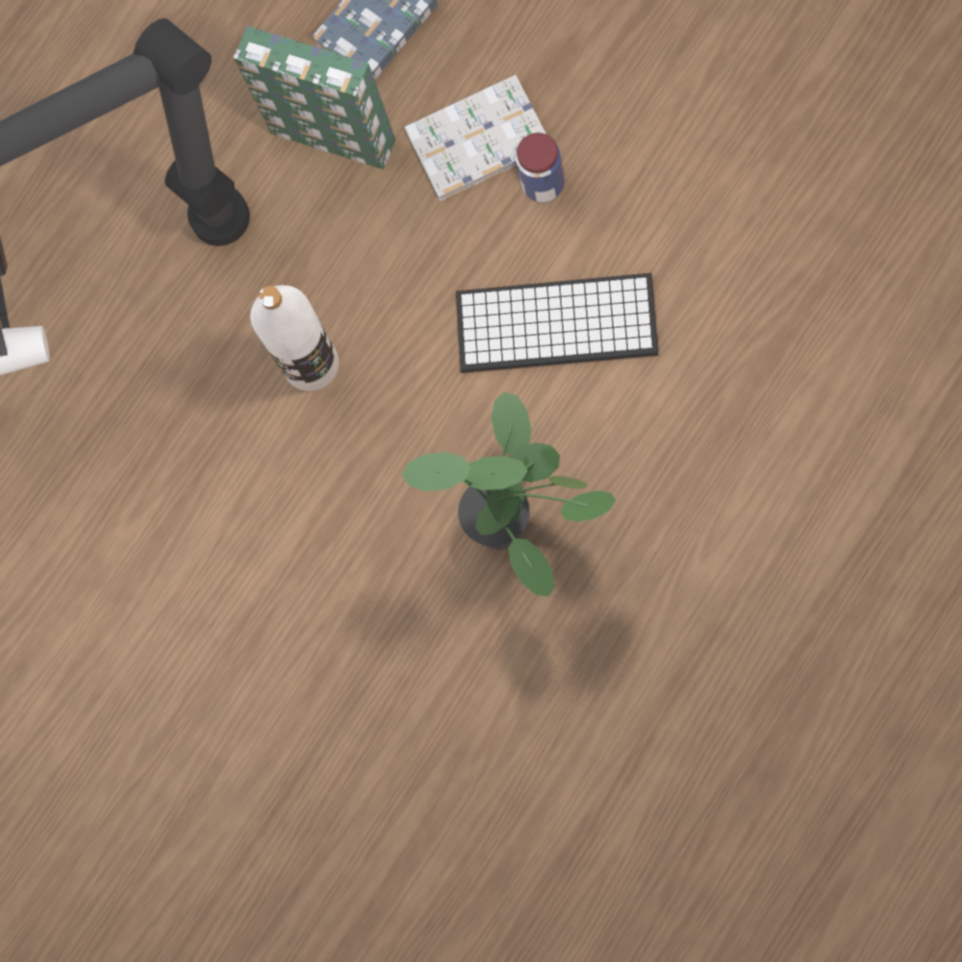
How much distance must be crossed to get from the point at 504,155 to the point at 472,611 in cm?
71.9

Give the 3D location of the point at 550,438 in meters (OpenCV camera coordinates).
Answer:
(0.105, -0.065, 3.108)

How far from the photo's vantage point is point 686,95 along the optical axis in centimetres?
322.3

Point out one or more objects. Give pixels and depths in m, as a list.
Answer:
- jar (540,166): 3.085 m
- keyboard (556,322): 3.135 m

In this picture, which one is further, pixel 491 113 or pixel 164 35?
pixel 491 113

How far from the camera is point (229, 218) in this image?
3211mm

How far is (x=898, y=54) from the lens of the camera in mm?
3203

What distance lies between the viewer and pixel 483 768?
299.5 cm

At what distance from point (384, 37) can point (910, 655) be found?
126.5cm

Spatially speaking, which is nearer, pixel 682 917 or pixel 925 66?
pixel 682 917

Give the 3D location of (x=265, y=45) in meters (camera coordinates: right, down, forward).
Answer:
(-0.315, -0.637, 3.017)

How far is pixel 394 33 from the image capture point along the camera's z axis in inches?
128.78

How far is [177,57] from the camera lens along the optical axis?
276.3 centimetres

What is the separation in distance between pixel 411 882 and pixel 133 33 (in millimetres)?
1439

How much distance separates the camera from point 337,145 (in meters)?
3.217

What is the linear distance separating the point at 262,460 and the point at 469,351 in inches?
14.08

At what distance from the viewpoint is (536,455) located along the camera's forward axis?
2.909 m

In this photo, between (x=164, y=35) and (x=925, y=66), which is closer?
(x=164, y=35)
